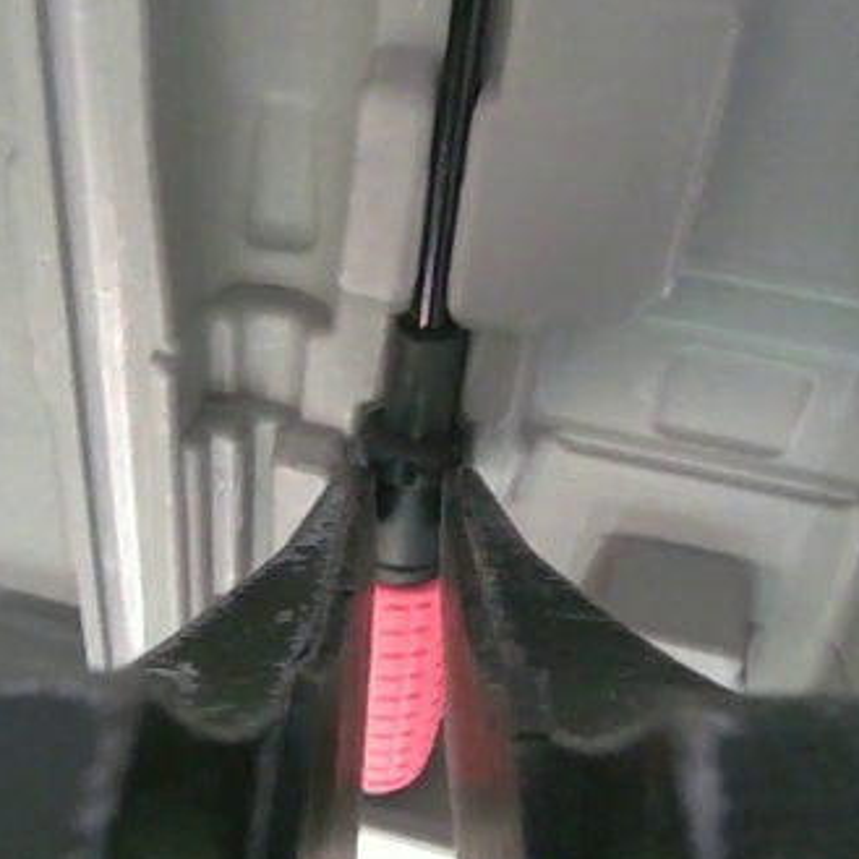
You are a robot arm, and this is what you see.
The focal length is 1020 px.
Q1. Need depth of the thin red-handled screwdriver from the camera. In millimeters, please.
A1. 146

